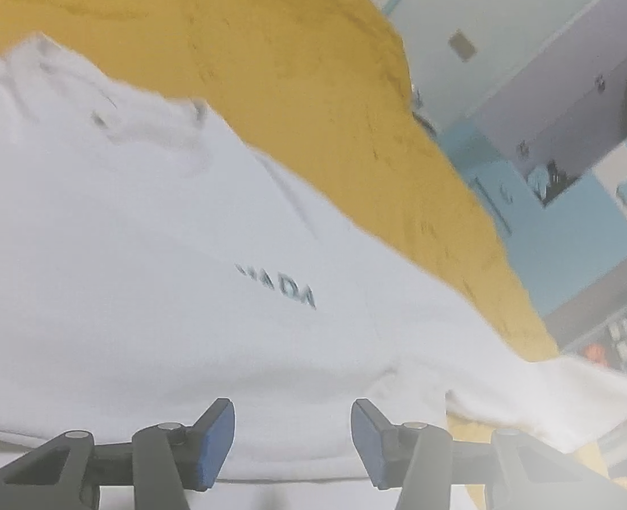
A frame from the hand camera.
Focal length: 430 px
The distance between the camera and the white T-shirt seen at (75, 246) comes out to 21 centimetres.
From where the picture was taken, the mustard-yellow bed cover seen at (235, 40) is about 67 centimetres away.
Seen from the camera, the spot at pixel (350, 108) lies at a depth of 79 centimetres.
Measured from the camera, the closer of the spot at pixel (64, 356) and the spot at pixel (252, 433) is the spot at pixel (64, 356).
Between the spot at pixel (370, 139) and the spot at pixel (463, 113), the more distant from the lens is the spot at pixel (463, 113).
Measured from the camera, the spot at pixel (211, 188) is 33 centimetres away.
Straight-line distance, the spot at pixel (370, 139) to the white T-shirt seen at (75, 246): 60 centimetres.
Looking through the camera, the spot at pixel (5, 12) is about 31 centimetres away.
